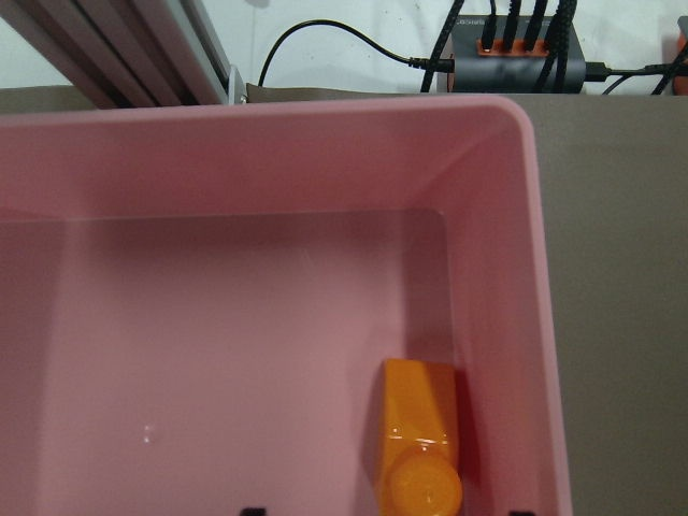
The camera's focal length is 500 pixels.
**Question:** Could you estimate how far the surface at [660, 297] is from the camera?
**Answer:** about 24.9 centimeters

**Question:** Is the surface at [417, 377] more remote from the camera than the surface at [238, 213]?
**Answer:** no

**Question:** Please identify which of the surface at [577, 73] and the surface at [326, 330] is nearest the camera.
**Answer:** the surface at [326, 330]

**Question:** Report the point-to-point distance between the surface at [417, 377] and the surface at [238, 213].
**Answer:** about 12.2 centimeters

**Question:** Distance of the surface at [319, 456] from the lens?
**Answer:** about 23.8 centimeters

